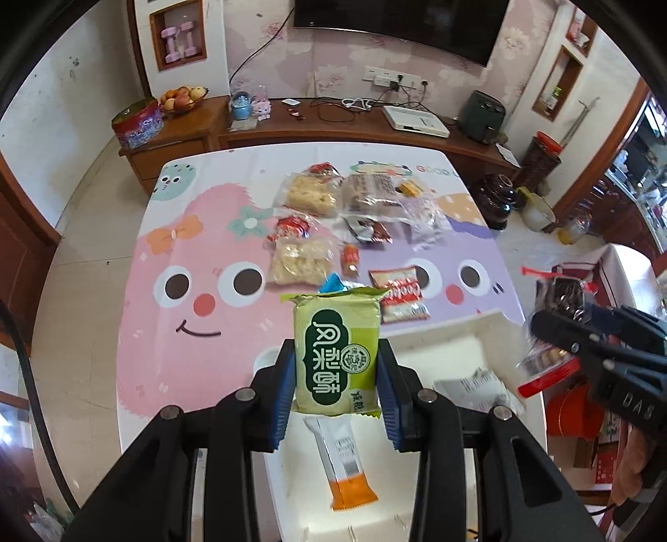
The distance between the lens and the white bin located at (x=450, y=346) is 32.4 centimeters.
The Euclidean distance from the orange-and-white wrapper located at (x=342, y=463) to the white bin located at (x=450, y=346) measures 21.0 centimeters.
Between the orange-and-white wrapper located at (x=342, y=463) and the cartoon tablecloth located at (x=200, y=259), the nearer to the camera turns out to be the orange-and-white wrapper.
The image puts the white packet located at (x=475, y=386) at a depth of 24.7 centimeters.
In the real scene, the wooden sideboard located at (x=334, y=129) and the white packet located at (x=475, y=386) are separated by 116.1 centimeters, point to point.
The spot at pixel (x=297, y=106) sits 113.8 centimeters from the camera.
